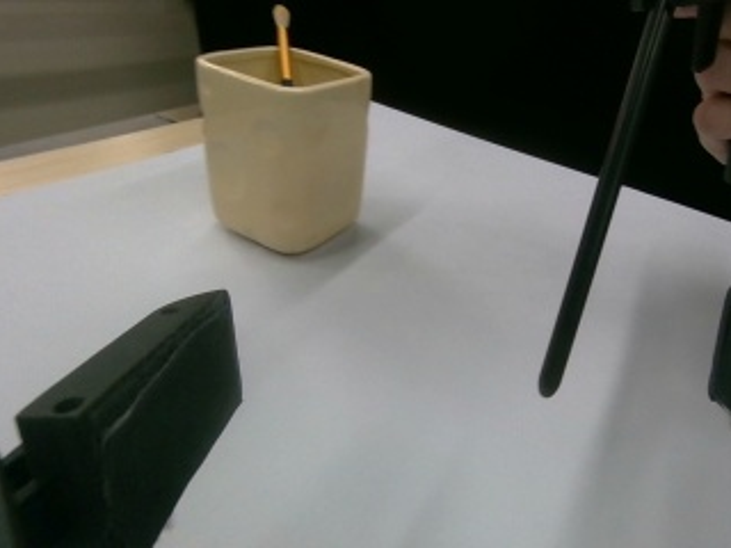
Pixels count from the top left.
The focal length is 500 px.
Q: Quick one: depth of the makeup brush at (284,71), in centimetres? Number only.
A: 32.4
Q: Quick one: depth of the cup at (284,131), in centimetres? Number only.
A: 27.1
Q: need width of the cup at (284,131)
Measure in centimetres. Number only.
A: 9.5
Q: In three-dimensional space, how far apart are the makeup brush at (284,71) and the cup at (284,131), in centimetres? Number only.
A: 7.8
